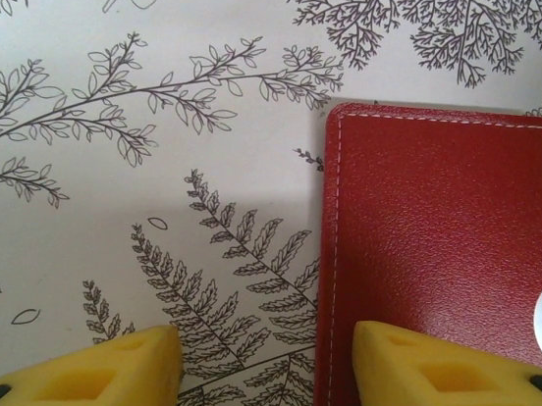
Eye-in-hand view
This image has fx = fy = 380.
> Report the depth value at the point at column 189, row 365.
3.7 inches
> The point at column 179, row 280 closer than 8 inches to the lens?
yep
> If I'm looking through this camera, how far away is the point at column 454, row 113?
4.0 inches
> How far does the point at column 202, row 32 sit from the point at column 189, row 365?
3.4 inches
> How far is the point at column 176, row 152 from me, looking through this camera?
3.9 inches
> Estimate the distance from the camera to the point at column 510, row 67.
4.3 inches
